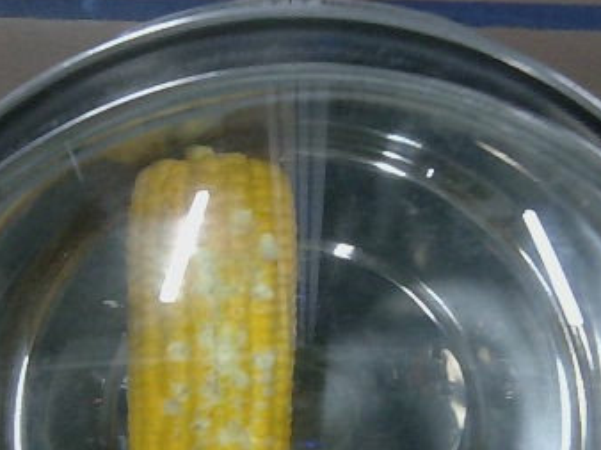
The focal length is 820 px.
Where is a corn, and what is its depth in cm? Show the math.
Location: (212, 235)
Opposite edges: (128, 342), (292, 342)
Size in pixels = 292 - 128 = 164 px
Physical size ~ 4.8 cm
Depth = focal length * physical size / size in pixels = 820 * 4.8 / 164 = 24.0 cm
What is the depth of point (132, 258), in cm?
23.1
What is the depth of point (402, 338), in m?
0.271
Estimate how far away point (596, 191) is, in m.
0.199
